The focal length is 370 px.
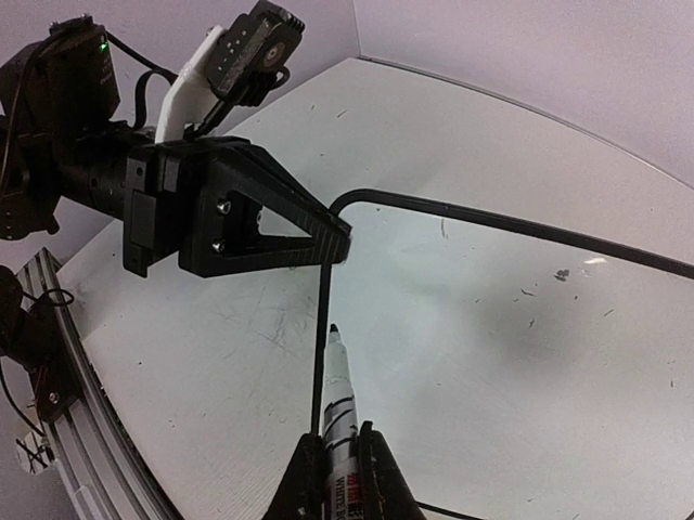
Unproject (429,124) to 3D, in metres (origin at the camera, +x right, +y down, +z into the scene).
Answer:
(0.137, -0.208, 0.528)

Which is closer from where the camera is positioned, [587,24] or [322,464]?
[322,464]

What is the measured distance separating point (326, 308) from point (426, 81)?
0.56 m

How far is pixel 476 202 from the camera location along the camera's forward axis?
42.1 centimetres

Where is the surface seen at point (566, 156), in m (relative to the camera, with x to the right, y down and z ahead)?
(0.319, -0.147, 0.444)

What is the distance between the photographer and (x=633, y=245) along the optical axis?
344 millimetres

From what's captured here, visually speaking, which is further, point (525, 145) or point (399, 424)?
point (525, 145)

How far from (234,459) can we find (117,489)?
0.429ft

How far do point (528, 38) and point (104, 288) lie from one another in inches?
29.05

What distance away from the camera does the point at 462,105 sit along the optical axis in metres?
0.55

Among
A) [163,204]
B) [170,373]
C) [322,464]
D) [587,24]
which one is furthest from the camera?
[587,24]

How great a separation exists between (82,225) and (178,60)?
1.013ft

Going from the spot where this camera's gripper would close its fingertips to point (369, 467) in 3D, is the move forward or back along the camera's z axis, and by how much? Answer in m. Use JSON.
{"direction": "back", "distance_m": 0.020}

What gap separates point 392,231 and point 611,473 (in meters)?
0.20

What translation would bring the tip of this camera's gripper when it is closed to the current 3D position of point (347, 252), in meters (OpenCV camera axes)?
(0.002, -0.055, 0.090)

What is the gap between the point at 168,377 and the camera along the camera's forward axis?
349mm

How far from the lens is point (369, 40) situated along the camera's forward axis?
2.356 ft

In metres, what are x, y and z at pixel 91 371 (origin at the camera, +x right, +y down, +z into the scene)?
(-0.293, 0.130, 0.363)

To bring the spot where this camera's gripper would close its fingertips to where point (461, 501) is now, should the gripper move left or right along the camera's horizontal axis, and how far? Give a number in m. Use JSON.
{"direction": "right", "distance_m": 0.081}

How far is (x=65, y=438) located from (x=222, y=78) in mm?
405

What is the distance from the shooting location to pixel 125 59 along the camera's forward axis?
434 mm

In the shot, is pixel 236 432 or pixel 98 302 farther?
pixel 98 302

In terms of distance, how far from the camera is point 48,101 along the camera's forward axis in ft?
0.48

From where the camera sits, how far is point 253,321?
0.38 metres

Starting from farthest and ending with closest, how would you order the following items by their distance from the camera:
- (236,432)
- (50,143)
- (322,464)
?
(236,432)
(50,143)
(322,464)

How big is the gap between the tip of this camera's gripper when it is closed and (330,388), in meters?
0.02

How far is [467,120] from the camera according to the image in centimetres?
52.0
